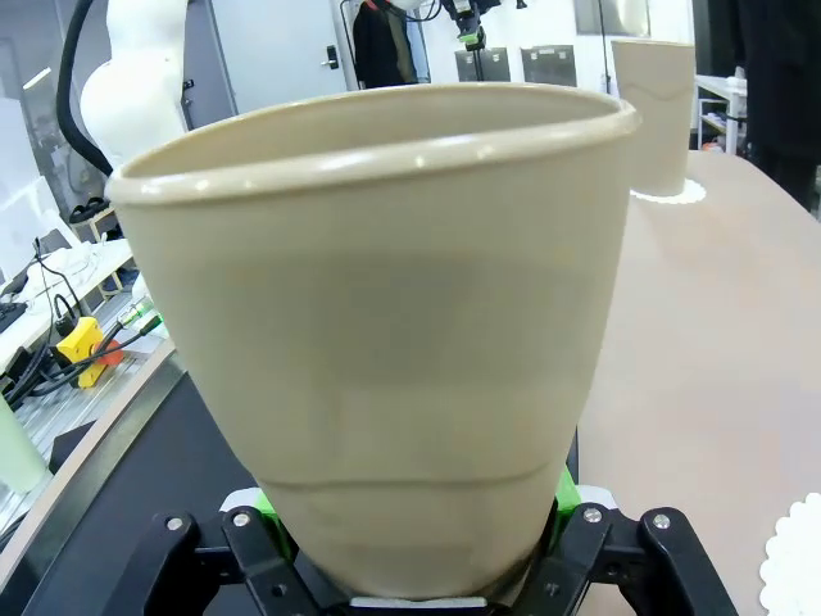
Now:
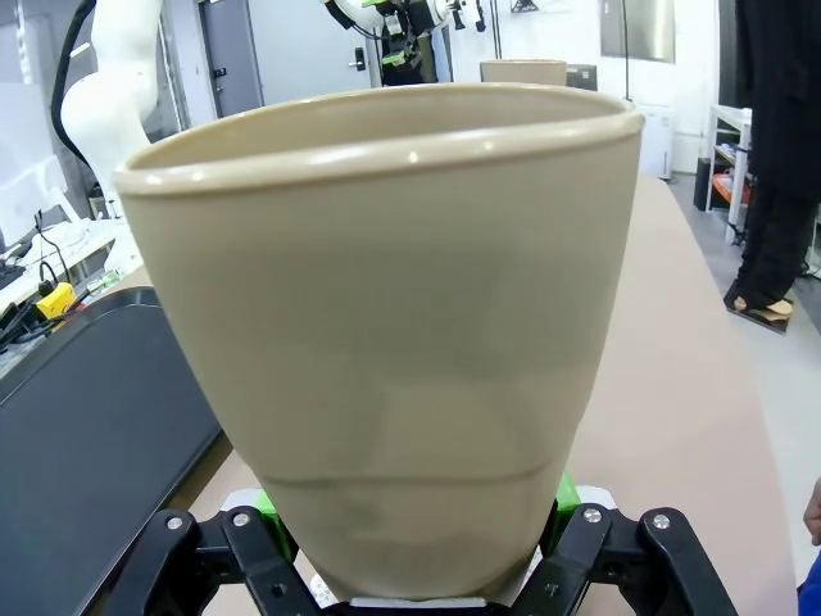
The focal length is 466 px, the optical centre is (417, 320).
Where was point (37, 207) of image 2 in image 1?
[34, 233]
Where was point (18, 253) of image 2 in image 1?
[13, 288]
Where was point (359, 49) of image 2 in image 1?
[331, 47]
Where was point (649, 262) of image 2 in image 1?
[798, 242]
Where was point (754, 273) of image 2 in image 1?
hidden
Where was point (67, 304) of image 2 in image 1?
[94, 343]
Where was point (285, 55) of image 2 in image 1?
[255, 60]
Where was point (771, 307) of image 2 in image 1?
hidden
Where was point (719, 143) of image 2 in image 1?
[705, 112]
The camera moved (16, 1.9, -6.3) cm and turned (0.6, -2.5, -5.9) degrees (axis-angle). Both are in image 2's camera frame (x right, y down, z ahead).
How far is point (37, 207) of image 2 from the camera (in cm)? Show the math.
Match in image 1: (34, 233)
Lens distortion: too large to triangulate
Depth ≈ 78.7 cm
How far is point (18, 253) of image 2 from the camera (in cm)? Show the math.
Match in image 1: (13, 288)
Lens distortion: too large to triangulate
Depth ≈ 92.2 cm
